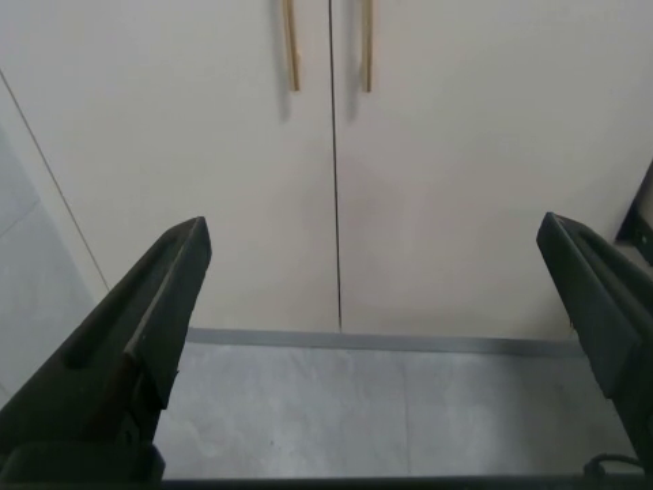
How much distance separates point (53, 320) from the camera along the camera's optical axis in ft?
2.29

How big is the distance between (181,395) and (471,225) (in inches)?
23.84

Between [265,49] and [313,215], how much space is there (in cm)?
23.2

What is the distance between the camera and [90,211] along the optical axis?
0.67 metres

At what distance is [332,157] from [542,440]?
59.8 cm

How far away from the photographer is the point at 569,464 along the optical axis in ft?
2.31

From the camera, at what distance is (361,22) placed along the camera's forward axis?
47.4 cm

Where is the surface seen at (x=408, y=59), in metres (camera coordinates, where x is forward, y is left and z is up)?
(0.496, -0.094, 0.209)

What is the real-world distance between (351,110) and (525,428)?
0.62 meters

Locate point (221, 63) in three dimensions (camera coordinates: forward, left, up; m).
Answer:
(0.517, 0.119, 0.209)

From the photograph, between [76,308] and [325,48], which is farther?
[76,308]

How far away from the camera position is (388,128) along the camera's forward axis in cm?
55.2

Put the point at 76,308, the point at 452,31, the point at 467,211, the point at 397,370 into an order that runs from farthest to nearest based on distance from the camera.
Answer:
the point at 397,370 > the point at 76,308 > the point at 467,211 > the point at 452,31

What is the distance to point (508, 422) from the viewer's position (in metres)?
0.76

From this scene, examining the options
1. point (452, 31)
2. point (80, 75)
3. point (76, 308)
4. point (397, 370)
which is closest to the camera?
point (452, 31)

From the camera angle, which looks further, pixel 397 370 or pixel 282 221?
pixel 397 370

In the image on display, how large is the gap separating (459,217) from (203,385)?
567 millimetres

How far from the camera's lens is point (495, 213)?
24.31 inches

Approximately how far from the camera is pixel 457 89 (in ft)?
1.68

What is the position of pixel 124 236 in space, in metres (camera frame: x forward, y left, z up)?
(0.695, 0.307, 0.014)

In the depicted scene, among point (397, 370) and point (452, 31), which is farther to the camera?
point (397, 370)

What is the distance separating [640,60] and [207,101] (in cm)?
49.9

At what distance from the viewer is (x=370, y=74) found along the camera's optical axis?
0.49 metres
